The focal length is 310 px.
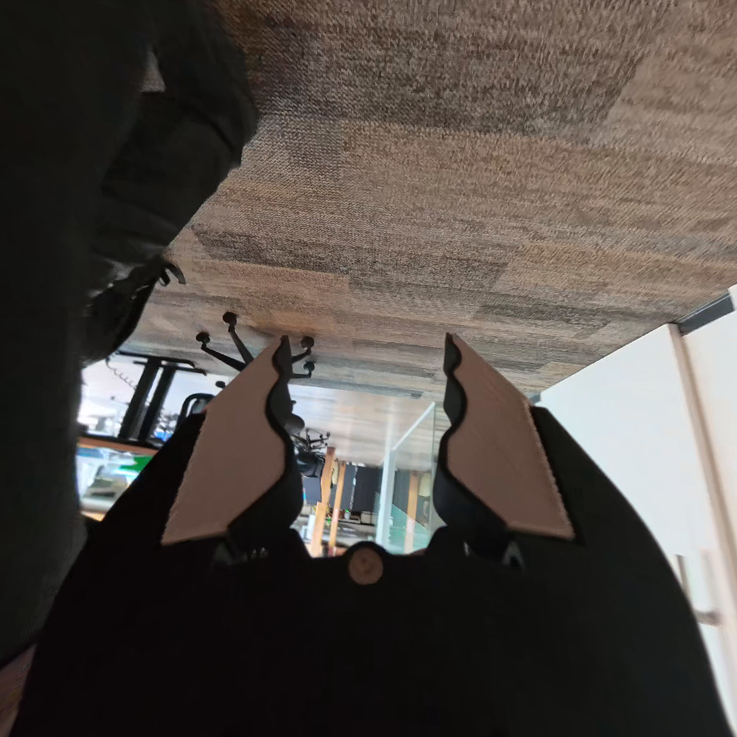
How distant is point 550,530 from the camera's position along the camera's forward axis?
0.201ft

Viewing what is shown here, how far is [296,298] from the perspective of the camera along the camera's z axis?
4.263 feet

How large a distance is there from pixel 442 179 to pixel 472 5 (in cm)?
28.2

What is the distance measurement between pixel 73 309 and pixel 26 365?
0.160 feet

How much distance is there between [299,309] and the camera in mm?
1378

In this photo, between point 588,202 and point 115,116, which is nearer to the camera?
point 115,116

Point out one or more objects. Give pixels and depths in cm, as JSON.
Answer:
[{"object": "white wall", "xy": [622, 418], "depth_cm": 128.3}]

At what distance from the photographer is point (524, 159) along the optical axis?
0.660 m

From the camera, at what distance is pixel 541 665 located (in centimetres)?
4.1

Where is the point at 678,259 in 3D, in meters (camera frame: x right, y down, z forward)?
(0.862, -0.303, 0.860)

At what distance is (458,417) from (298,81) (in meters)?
0.752

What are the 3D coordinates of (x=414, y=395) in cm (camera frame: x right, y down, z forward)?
(35.7, 20.6, 238.7)

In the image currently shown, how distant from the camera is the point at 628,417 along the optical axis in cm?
125.0

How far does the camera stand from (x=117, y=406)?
10.815 feet

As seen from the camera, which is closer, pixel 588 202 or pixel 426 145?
pixel 426 145

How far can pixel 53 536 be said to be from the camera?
0.161 metres

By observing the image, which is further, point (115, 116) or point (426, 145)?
point (426, 145)

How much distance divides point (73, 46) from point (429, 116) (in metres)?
0.614
